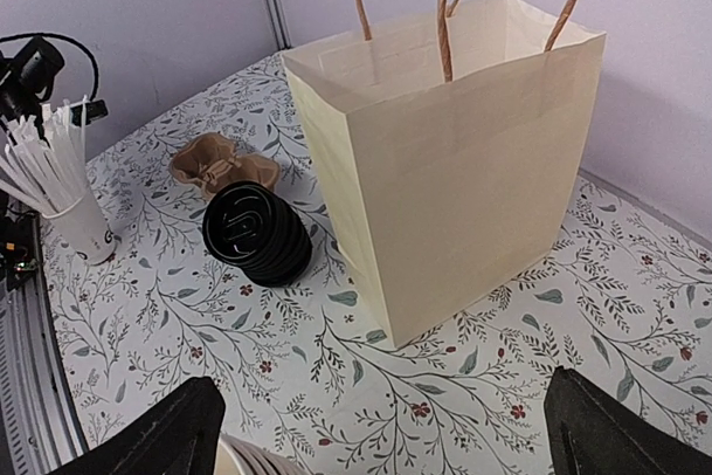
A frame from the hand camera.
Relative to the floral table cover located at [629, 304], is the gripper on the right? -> no
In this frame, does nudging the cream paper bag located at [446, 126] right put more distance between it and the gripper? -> yes
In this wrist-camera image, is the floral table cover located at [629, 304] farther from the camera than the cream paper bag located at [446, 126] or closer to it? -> farther
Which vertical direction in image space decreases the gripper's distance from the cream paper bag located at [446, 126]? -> up
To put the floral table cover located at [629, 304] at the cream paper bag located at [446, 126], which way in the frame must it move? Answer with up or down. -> up
